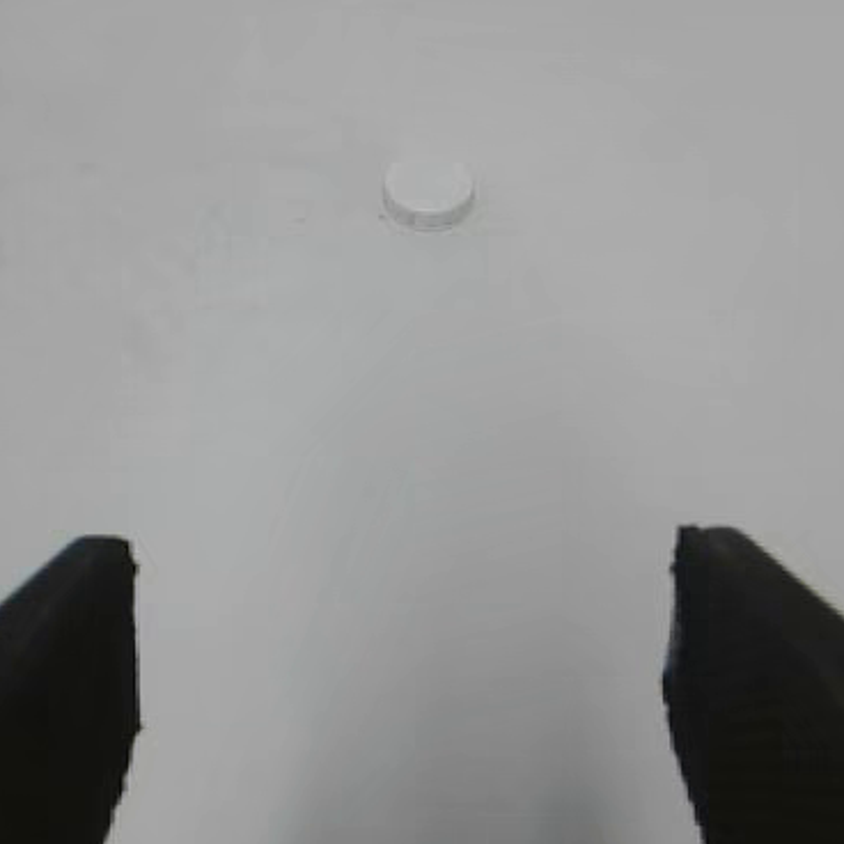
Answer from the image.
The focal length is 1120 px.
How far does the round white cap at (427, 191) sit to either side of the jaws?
0.014 meters to the right
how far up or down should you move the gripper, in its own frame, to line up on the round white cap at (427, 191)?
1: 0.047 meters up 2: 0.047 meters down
2
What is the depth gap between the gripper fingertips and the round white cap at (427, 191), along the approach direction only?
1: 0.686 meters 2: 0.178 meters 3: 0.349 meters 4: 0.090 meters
3
